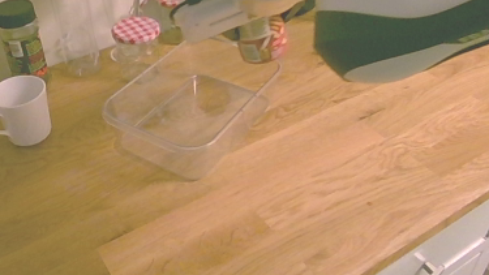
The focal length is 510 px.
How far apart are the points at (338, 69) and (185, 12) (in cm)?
19.2
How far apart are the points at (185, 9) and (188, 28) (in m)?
0.024
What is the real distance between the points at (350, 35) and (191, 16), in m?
0.201
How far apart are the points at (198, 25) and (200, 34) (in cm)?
3.4
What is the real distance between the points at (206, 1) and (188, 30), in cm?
4.1
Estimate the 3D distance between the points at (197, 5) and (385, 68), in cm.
21.7
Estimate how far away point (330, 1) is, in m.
0.400
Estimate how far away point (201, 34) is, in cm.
58.8
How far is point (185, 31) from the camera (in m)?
0.567
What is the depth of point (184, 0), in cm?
52.2
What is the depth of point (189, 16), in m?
0.541
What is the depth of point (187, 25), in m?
0.550
